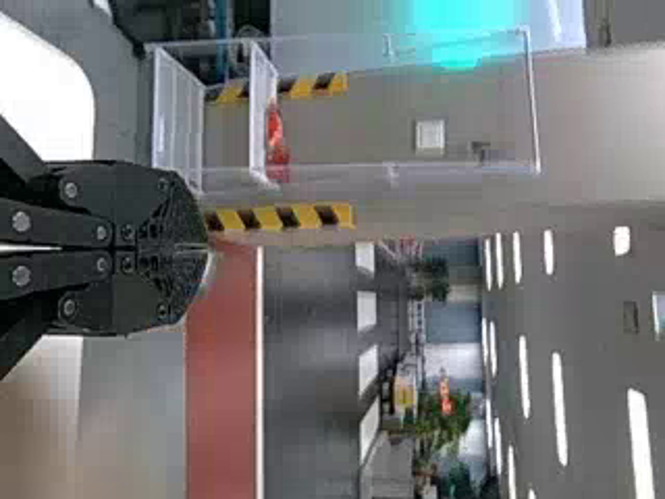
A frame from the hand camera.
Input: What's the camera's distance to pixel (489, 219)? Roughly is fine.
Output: Approximately 2.1m.
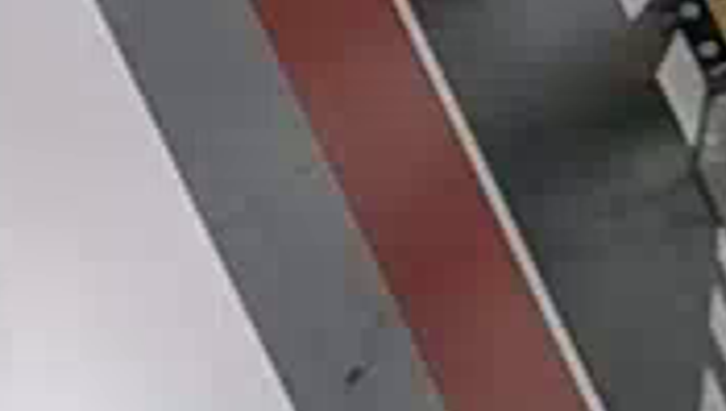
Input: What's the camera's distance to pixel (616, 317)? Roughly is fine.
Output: Approximately 3.6m.
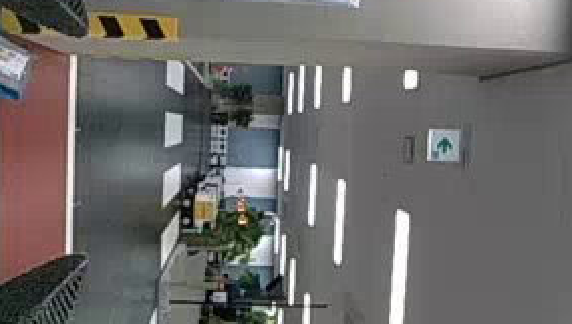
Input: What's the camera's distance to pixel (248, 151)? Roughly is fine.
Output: Approximately 15.1m.
